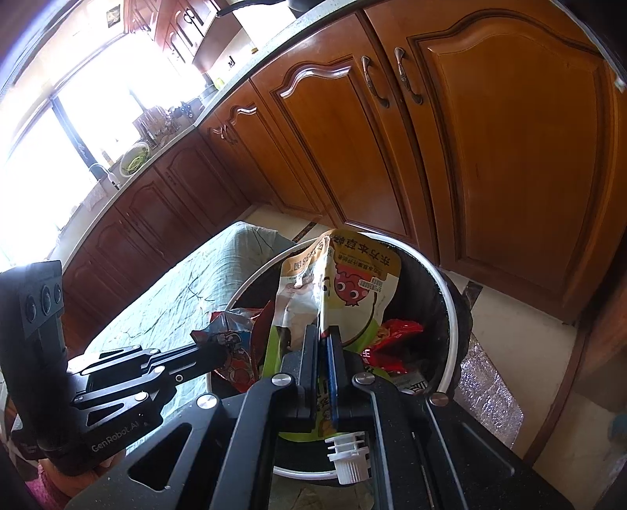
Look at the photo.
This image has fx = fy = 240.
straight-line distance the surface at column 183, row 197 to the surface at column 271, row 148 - 0.818 m
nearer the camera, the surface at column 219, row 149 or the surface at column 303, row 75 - the surface at column 303, row 75
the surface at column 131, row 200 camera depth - 1.080 m
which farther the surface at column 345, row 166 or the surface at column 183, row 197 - the surface at column 183, row 197
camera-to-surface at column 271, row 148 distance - 0.807 m
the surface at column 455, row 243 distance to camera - 0.524 m
